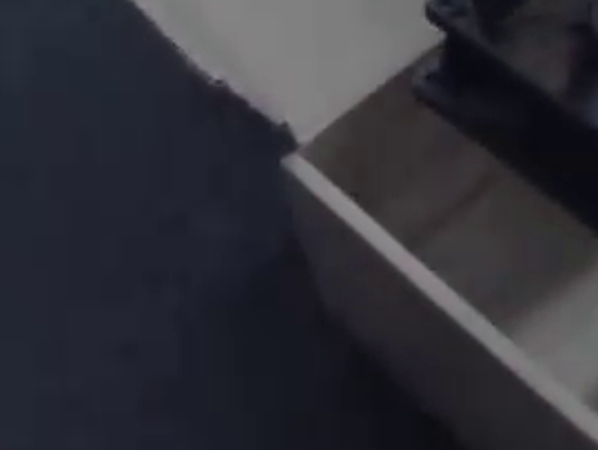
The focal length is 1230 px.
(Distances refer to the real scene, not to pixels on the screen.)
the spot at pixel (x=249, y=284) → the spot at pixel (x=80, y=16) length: 16.5 centimetres
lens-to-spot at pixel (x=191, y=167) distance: 46.5 centimetres
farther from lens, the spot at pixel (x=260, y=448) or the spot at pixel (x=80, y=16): The spot at pixel (x=80, y=16)
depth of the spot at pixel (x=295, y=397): 40.4 centimetres
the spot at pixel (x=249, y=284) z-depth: 43.2 centimetres
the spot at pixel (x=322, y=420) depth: 39.9 centimetres
